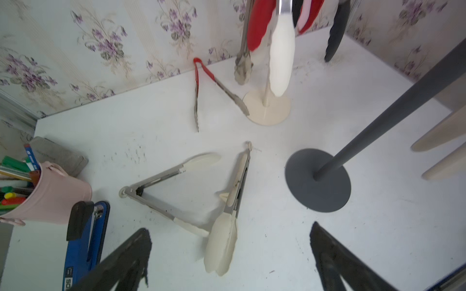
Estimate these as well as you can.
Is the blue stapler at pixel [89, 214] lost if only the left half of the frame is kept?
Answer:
no
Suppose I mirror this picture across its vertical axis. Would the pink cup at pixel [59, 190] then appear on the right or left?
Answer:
right
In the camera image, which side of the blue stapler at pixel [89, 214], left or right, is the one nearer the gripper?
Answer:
right
